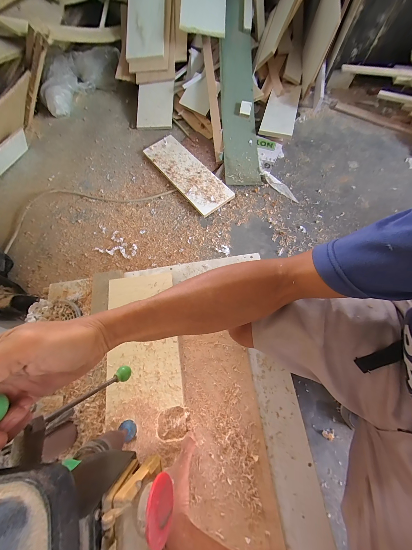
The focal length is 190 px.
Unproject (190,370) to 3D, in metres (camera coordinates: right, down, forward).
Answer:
(-0.033, 0.207, 0.418)

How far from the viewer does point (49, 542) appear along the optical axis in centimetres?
10.1

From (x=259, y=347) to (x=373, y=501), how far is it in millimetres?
284

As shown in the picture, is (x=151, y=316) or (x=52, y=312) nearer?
(x=151, y=316)

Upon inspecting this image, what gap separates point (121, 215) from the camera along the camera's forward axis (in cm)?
83.8

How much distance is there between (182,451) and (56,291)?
1.526ft

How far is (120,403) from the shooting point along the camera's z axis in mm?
379

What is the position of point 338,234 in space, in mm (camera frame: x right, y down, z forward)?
(520, -157, 751)

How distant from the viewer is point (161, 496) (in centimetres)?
16.1

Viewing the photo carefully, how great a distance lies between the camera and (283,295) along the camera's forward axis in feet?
0.841

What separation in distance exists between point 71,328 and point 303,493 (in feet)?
1.616

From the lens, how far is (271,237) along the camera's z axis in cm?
76.8

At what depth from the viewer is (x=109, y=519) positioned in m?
0.138

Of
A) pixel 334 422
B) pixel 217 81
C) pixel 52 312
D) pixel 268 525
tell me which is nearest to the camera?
pixel 268 525

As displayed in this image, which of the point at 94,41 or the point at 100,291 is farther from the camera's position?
the point at 94,41

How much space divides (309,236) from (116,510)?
0.844 meters

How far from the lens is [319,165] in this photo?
0.854 metres

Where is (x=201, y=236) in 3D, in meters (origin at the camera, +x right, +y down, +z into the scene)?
(-0.020, -0.159, 0.786)

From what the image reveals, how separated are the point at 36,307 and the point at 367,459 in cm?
74.6

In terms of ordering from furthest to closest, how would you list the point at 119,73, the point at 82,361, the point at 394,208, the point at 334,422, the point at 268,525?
the point at 119,73 → the point at 394,208 → the point at 334,422 → the point at 268,525 → the point at 82,361

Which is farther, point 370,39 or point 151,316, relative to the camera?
point 370,39

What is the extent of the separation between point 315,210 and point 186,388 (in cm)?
80.8

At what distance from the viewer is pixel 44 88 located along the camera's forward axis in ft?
3.290
